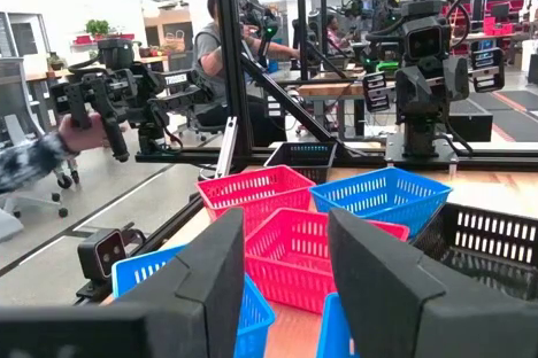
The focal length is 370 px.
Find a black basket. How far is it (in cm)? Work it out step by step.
Position in the image: (308, 157)
Endpoints: (279, 147), (331, 165)
Span in the image = sqrt((331 - 279)**2 + (165 - 147)**2) = 55 px
Actual span ~ 12.1 cm
Distance from the camera = focal length * actual span / span in the image = 370 * 12.1 / 55 = 81.4 cm
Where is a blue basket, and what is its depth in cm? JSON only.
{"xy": [135, 269], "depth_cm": 37.3}
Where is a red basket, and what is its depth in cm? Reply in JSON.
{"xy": [285, 274], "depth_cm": 37.2}
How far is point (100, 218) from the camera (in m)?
2.207
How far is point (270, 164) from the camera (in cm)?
77.1
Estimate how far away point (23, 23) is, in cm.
344.1
